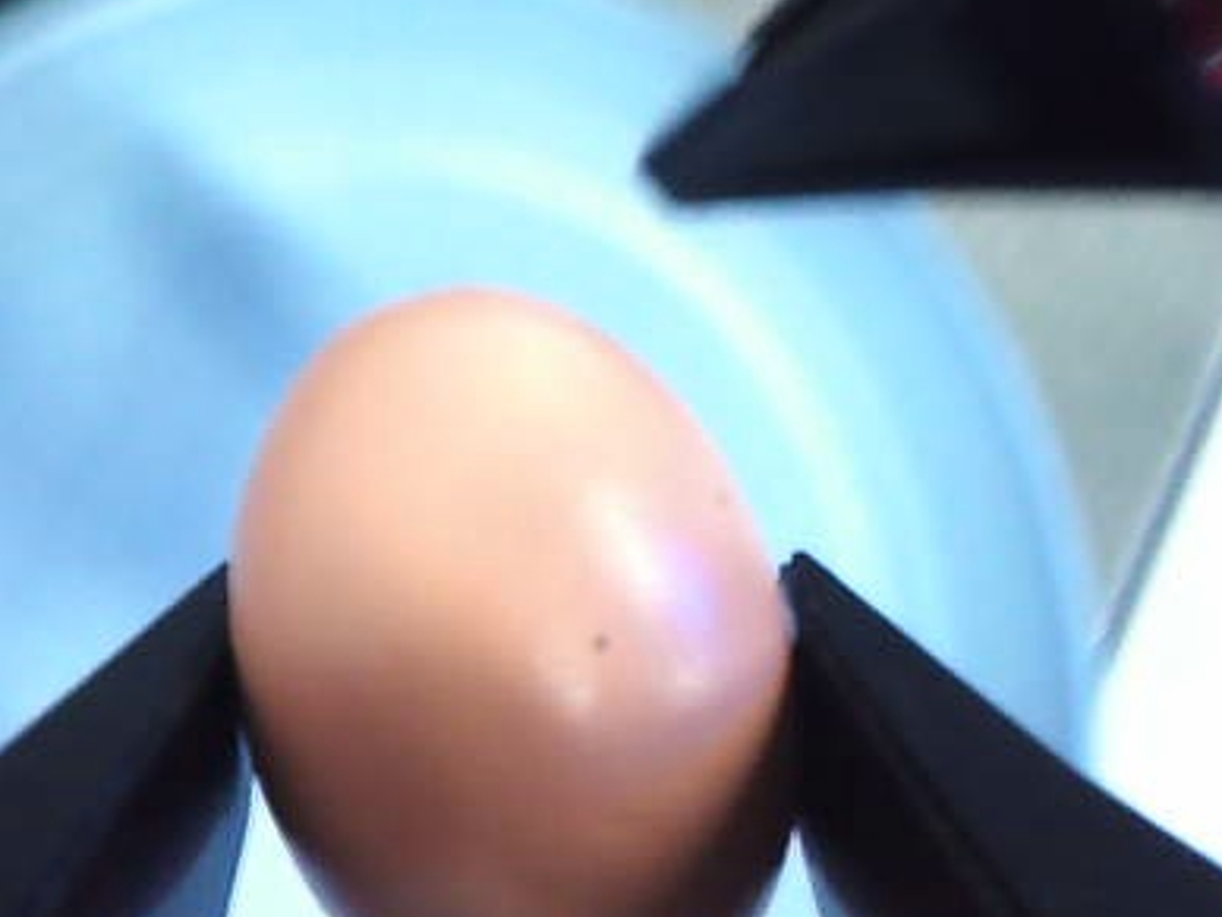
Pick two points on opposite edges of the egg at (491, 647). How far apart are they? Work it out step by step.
True span ≈ 3.6 cm
Endpoints: (234, 647), (788, 647)
Span in pixels = 788 - 234 = 554 px
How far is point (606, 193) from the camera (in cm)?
23.9
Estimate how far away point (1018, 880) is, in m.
0.07
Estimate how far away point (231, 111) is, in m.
0.21
